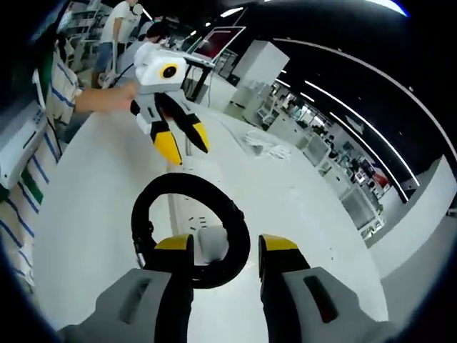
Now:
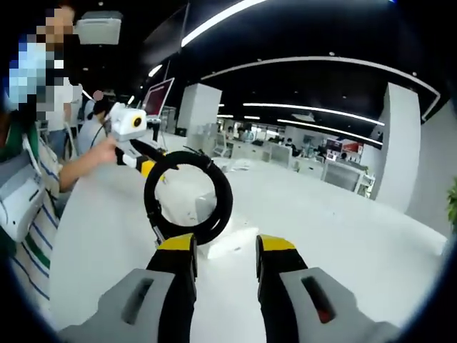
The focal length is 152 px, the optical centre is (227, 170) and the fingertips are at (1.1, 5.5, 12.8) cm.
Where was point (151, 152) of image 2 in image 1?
[179, 114]
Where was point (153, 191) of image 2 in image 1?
[149, 207]
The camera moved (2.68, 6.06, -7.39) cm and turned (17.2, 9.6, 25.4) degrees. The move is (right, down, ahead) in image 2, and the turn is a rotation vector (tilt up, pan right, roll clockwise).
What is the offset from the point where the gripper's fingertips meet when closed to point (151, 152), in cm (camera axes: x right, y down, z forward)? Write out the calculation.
In image 1: (179, 114)
Lens distortion: small
Without the rotation = (179, 114) rotated by (-17.2, -9.6, -25.4) degrees = (142, 190)
Disparity in y = 190 - 152 = 38 px
Pixels from centre = 190 - 170 = 20 px
Depth = (focal length * move down - pixels from centre * move ahead) / disparity = (152 * 6.06 - 20 * (-7.39)) / 38 = (921.12 - (-147.8)) / 38 = 1068.92 / 38 = 28.1 cm
Right of the camera ~ -15.7 cm
Down from the camera ~ -3.7 cm
From the fingertips = (right, down, depth) - fingertips = (-15.7, -3.7, 28.1) - (1.1, 5.5, 12.8) = (-16.8, -9.2, 15.3) cm
Between the fingers? no
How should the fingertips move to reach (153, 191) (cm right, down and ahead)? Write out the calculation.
In image 1: (149, 207)
Lens distortion: noticeable, but triangulation still works here
Without the rotation = (149, 207) rotated by (-17.2, -9.6, -25.4) degrees = (139, 315)
Disparity in y = 315 - 191 = 124 px
Pixels from centre = 315 - 170 = 145 px
Depth = (focal length * move down - pixels from centre * move ahead) / disparity = (152 * 6.06 - 145 * (-7.39)) / 124 = (921.12 - (-1071.55)) / 124 = 1992.67 / 124 = 16.1 cm
Right of the camera ~ -8.7 cm
Down from the camera ~ 2.4 cm
From the fingertips = (right, down, depth) - fingertips = (-8.7, 2.4, 16.1) - (1.1, 5.5, 12.8) = (-9.8, -3.1, 3.3) cm
Between the fingers? no
